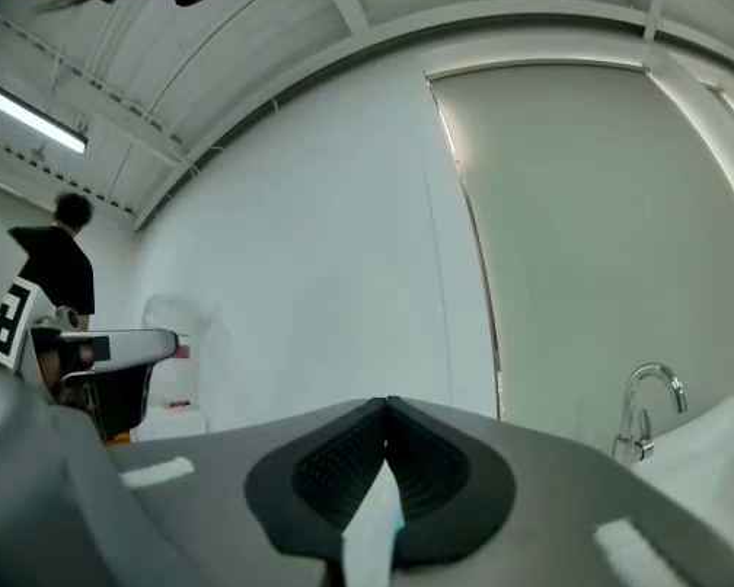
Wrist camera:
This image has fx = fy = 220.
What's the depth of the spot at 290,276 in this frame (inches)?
28.1 inches.
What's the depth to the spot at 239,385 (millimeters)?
715 millimeters.
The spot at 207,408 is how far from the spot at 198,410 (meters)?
0.038 meters.
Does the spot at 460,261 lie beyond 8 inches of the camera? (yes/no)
Yes.
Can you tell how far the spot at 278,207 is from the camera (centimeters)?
84.3 centimeters.
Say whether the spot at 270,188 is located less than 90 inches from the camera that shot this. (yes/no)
Yes.
